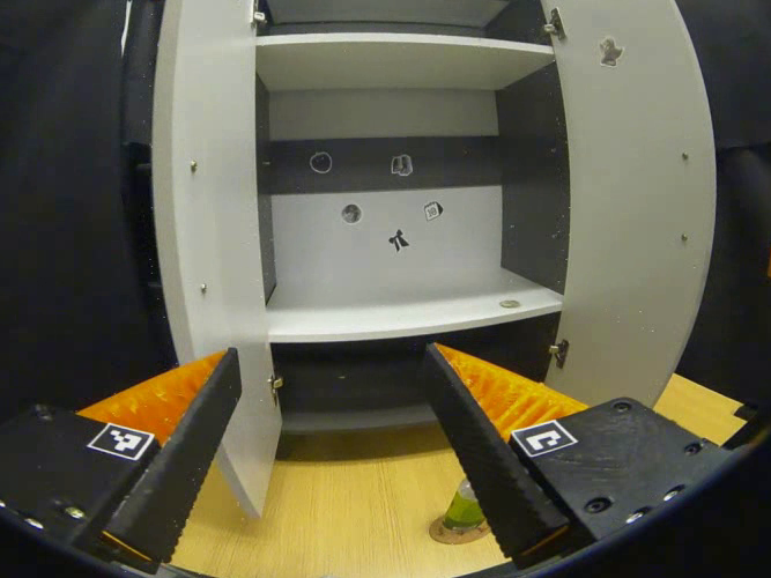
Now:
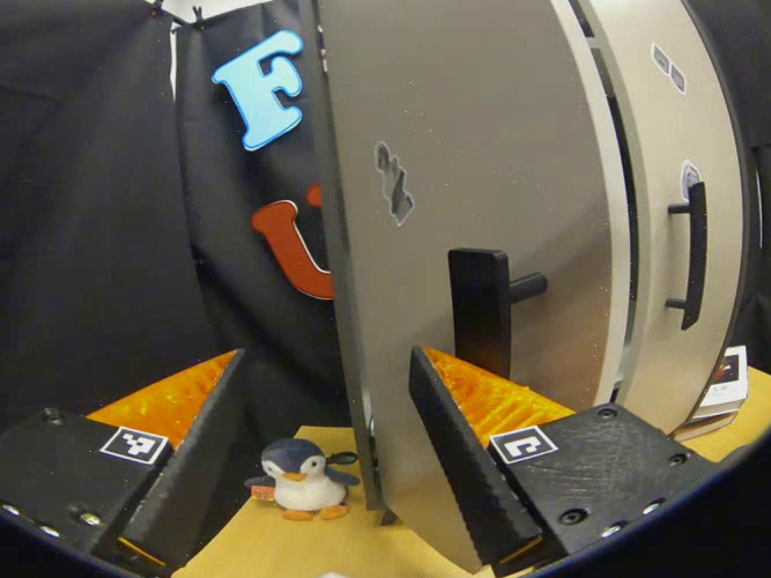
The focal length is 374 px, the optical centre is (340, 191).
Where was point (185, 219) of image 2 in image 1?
[117, 168]
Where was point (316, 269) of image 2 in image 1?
hidden
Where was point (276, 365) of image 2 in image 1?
hidden
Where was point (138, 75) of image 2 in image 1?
[93, 38]
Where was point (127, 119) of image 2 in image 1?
[79, 76]
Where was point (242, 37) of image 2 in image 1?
hidden
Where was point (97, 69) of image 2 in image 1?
[61, 30]
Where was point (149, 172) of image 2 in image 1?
[91, 124]
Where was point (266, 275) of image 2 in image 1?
hidden
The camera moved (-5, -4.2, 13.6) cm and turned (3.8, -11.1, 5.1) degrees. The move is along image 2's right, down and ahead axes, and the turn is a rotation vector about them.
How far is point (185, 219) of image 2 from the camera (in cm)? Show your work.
Same point in image 1: (117, 168)
Lens distortion: too large to triangulate
Estimated depth ≈ 94.1 cm
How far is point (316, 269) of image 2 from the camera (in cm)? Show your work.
Same point in image 1: hidden, so can't triangulate
Estimated depth ≈ 96.5 cm
